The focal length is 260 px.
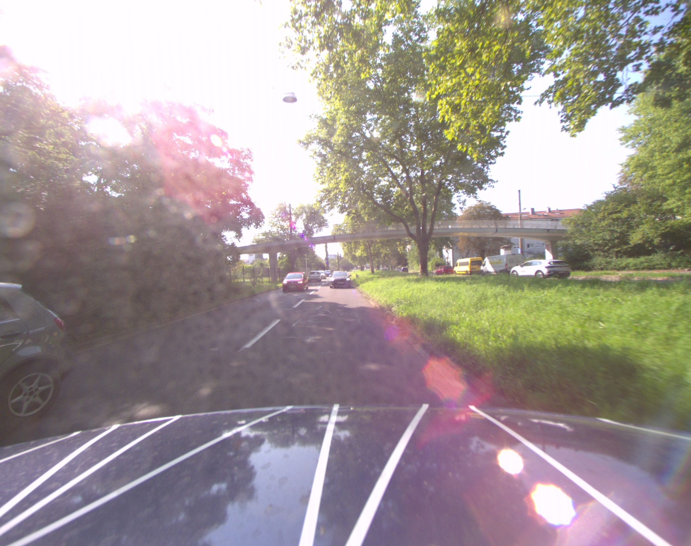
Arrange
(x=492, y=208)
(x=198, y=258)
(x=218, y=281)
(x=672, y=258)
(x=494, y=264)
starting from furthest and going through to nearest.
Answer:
(x=492, y=208)
(x=494, y=264)
(x=672, y=258)
(x=218, y=281)
(x=198, y=258)

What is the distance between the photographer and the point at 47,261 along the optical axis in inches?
201

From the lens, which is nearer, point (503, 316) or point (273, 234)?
point (503, 316)

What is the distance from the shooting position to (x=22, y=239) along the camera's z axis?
4.70 metres

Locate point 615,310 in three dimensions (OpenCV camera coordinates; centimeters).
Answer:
(602, 84, 614)

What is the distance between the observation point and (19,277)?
4.63 meters

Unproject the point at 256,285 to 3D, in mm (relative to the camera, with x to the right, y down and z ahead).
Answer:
(-8119, 1157, 23616)

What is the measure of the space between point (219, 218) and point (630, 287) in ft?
52.5

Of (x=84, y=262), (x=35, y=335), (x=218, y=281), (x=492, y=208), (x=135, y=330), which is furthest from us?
(x=492, y=208)

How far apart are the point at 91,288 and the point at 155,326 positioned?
216 cm

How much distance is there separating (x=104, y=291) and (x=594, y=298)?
13.5 meters

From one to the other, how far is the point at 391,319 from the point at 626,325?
475 centimetres

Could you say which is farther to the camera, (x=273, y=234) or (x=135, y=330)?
(x=273, y=234)

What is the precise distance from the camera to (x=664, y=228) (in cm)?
2107

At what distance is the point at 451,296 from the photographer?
29.7ft

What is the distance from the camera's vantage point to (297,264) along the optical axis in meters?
38.6

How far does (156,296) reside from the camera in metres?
8.41

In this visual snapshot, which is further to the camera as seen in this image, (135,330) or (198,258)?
(198,258)

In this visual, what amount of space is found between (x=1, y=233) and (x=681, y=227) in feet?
123

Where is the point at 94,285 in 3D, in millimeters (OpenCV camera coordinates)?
(-6187, 294, 6268)

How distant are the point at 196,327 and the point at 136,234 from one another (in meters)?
3.20

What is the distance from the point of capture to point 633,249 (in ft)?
80.7

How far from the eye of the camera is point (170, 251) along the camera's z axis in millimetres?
8966
